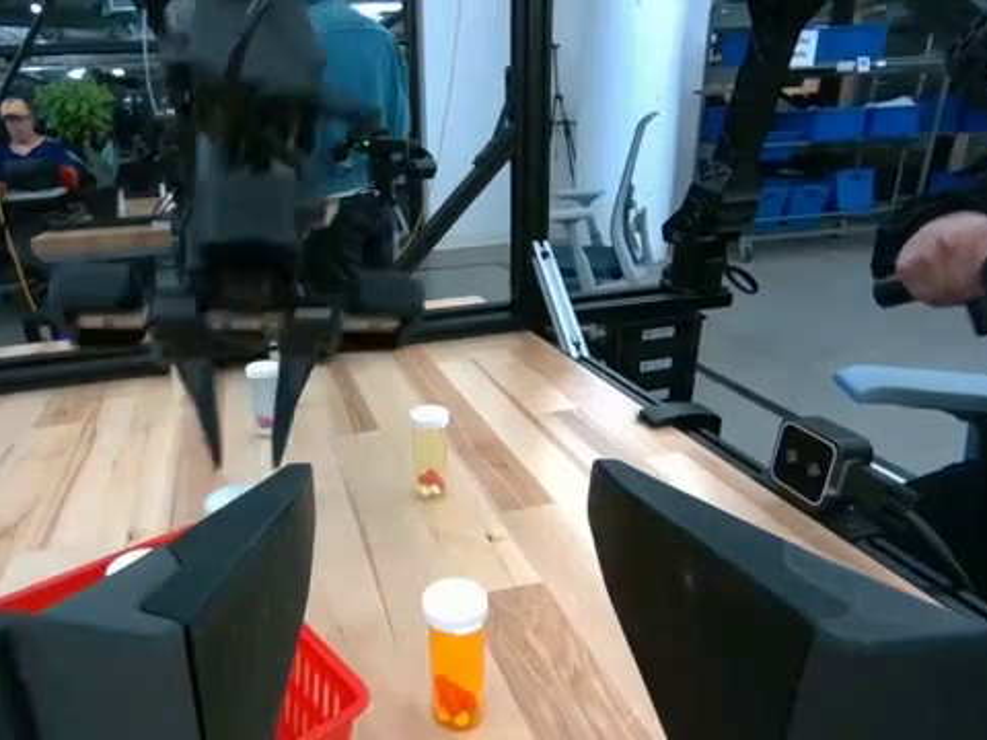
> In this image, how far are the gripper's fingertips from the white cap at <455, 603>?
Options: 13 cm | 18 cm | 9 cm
18 cm
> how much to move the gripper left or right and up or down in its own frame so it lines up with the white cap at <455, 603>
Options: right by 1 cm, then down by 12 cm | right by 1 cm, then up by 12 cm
right by 1 cm, then down by 12 cm
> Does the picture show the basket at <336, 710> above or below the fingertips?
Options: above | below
below
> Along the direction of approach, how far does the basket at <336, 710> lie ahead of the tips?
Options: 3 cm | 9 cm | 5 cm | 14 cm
9 cm
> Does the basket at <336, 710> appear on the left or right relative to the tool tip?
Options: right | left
left
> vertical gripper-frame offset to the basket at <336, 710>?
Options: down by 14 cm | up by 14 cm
down by 14 cm
